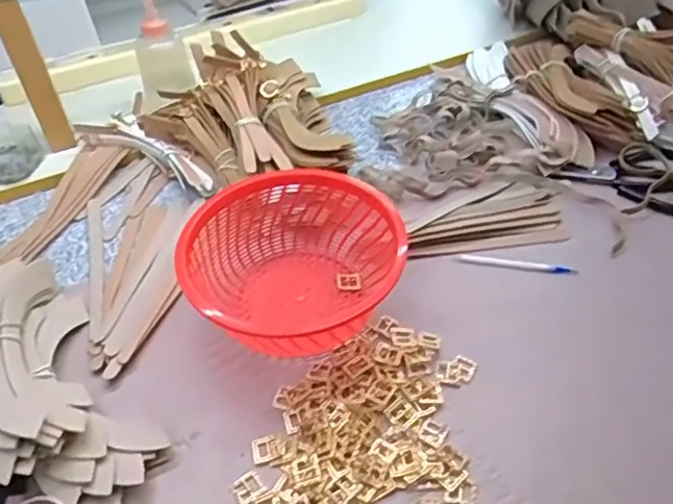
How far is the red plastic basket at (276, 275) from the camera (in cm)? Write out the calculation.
Opposite edges: (174, 263), (406, 263)
Real size across the line of sight: about 20.3 cm
Apparent size = 406 - 174 = 232 px
Focal length: about 580 px
Depth = focal length * real size / apparent size = 580 * 20.3 / 232 = 50.8 cm
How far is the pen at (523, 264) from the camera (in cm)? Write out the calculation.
Opposite edges: (456, 257), (577, 272)
Real size across the line of sight: about 11.4 cm
Apparent size = sqrt((577 - 456)^2 + (272 - 257)^2) = 122 px
Depth = focal length * real size / apparent size = 580 * 11.4 / 122 = 54.2 cm
